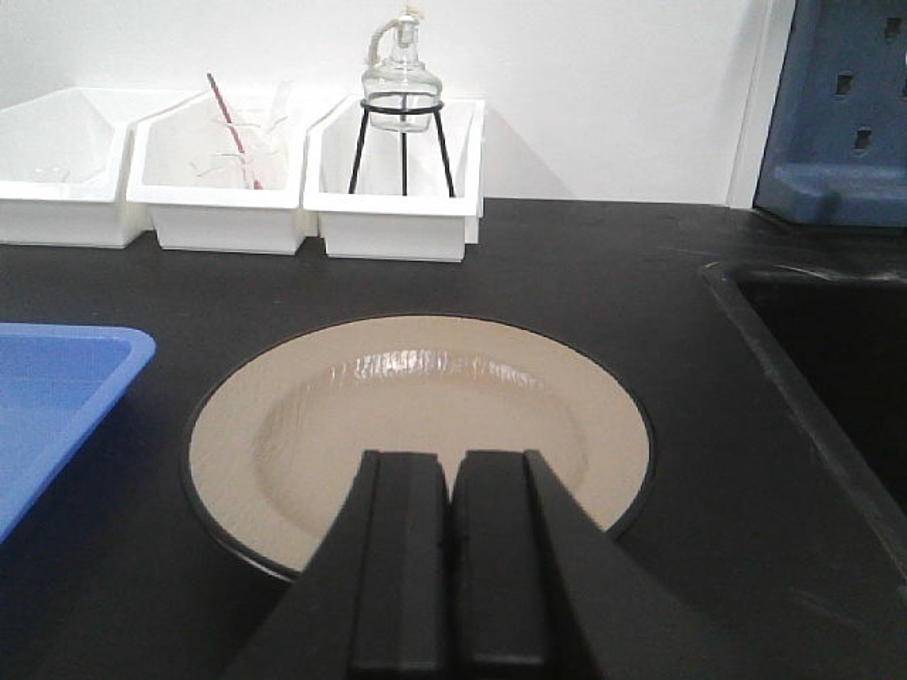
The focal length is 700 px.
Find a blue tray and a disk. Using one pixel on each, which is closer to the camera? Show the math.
Blue tray: at (55, 383), depth ≈ 45.2 cm
Disk: at (425, 411), depth ≈ 39.4 cm
Compare the depths: 39.4 < 45.2
Closer to the camera: disk
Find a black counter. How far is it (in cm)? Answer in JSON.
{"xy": [682, 271], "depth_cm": 64.1}
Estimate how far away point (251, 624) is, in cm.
29.5
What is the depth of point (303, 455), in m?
0.355
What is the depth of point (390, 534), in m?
0.092
